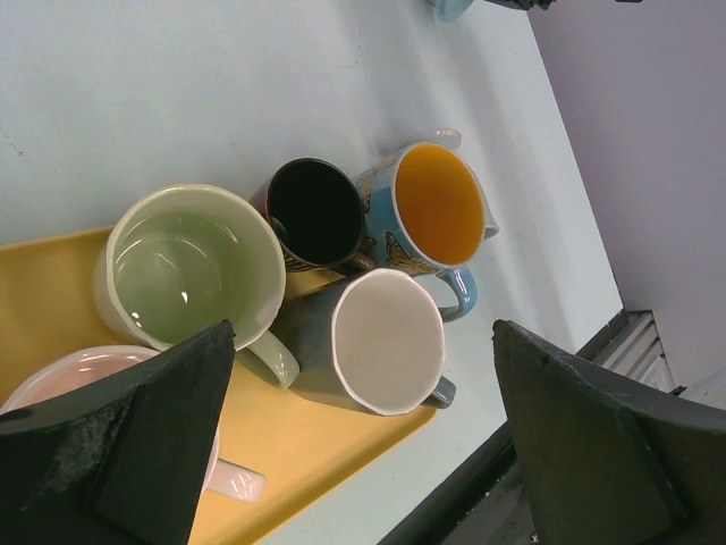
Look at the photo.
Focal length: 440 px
Which way would a fan aimed from the green mug at (187,267) at the black mug at (315,210) push the air, left or right as seen by the camera?
right
To crop this photo so the black mug at (315,210) is cut out but the green mug at (187,267) stays in, which side should be trimmed: right or left?
right
